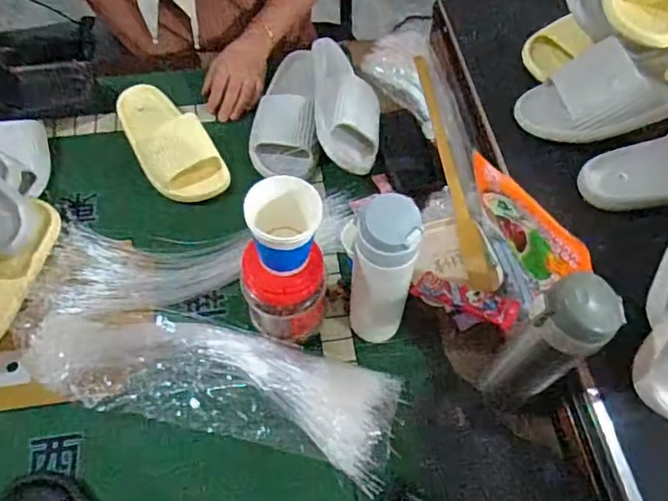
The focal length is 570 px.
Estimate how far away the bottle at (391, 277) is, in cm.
60.3
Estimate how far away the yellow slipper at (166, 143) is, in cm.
85.0
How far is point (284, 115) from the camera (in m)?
0.825
